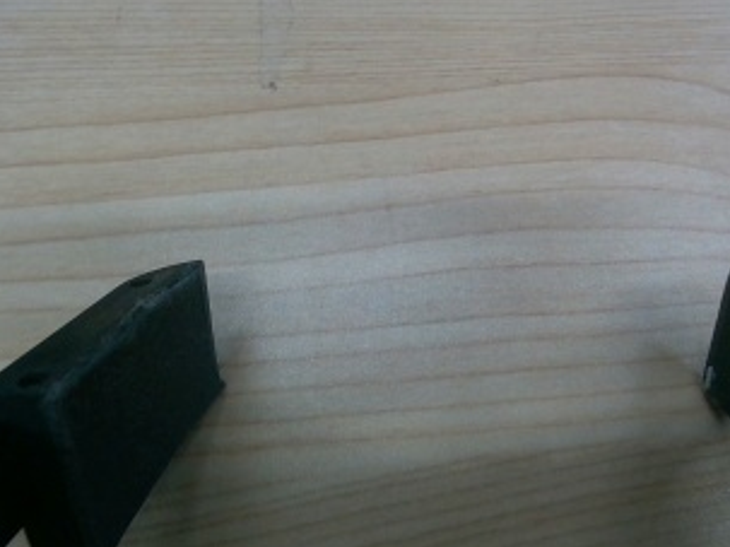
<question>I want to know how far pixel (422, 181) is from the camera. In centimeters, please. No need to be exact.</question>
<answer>about 12 centimeters</answer>
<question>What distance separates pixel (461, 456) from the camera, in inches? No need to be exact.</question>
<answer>about 4 inches</answer>
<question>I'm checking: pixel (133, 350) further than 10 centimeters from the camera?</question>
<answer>nope</answer>
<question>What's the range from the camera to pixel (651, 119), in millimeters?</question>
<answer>about 120 millimeters</answer>
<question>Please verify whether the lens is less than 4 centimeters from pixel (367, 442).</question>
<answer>nope</answer>
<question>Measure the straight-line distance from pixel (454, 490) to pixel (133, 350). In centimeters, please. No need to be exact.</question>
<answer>about 6 centimeters</answer>
